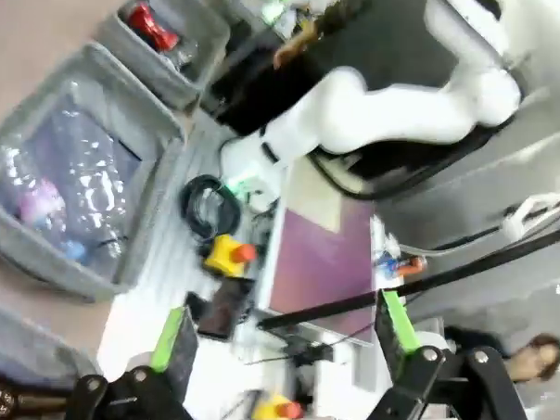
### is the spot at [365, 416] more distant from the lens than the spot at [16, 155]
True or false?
True

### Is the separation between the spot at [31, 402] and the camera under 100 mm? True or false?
False

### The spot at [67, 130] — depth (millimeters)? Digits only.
396

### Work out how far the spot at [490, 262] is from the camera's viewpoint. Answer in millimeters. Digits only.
401

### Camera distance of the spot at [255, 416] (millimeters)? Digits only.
623

